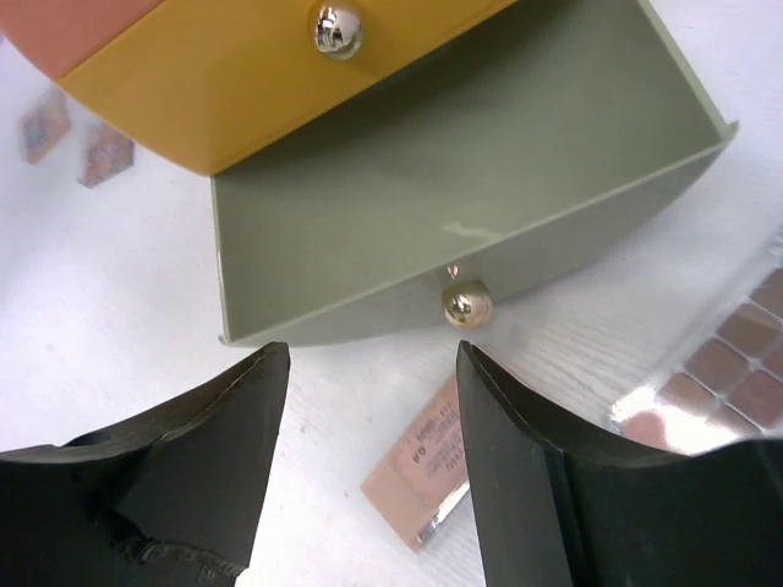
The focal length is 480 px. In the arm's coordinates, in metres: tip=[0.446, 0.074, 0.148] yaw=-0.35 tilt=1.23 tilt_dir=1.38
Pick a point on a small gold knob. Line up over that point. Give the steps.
Small gold knob: pixel (466, 300)
Spot straight below the gripper: (474, 398)
Error right in the picture: about 0.014 m
Error up in the picture: about 0.035 m
Picture right, in the arm's axes = (cos(yaw), sin(yaw)) = (cos(-0.35), sin(-0.35)) = (0.939, -0.343)
Picture up, in the arm's axes = (-sin(yaw), cos(yaw)) = (0.343, 0.939)
Move = error right * picture right + error up * picture up = 0.014 * (0.939, -0.343) + 0.035 * (0.343, 0.939) = (0.025, 0.028) m
Target = tip + move = (0.446, 0.074) + (0.025, 0.028) = (0.471, 0.102) m
Length of the move = sqrt(0.025^2 + 0.028^2) = 0.038 m
Lined up before moving (within 0.02 m)? 0.038 >= 0.02, so no
